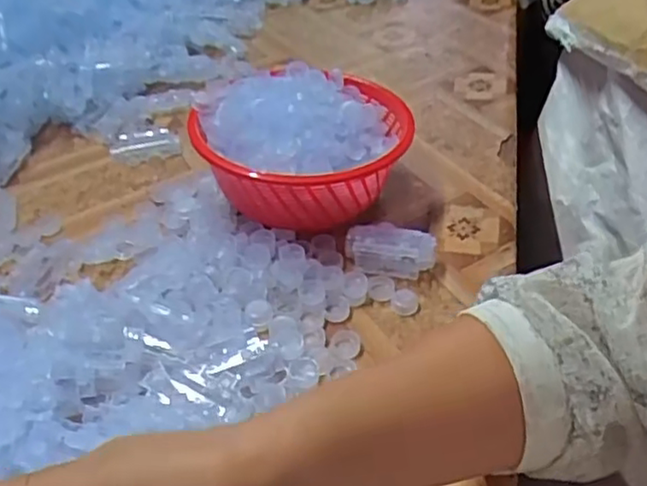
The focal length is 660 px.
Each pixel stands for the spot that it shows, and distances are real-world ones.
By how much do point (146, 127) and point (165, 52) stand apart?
0.459 ft

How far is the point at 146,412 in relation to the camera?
398 millimetres

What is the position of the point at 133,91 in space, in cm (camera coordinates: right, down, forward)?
(-21.4, -17.1, 74.7)

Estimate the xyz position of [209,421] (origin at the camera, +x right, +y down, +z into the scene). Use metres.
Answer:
(-0.070, 0.109, 0.406)

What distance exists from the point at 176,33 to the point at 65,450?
594 mm

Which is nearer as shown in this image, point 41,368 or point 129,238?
point 41,368

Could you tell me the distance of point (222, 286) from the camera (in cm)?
49.8

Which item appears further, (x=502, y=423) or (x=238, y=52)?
(x=238, y=52)

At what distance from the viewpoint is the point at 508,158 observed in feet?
2.106

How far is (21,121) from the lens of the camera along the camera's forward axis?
26.89 inches

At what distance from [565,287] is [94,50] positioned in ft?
1.956

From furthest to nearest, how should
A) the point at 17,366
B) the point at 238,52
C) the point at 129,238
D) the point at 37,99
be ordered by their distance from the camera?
the point at 238,52 > the point at 37,99 > the point at 129,238 > the point at 17,366

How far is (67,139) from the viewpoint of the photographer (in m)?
0.706

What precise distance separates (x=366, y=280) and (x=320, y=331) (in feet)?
0.188

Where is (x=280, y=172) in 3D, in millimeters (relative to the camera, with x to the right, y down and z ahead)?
(-32, -53, 497)

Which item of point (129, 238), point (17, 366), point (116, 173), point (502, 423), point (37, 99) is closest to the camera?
point (502, 423)

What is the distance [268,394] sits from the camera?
16.62 inches

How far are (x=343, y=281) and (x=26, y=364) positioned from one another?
0.225 meters

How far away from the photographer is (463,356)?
1.006ft

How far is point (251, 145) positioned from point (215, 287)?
116mm

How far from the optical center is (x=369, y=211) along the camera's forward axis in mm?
572

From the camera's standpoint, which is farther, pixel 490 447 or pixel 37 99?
pixel 37 99

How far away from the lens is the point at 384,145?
1.818 ft
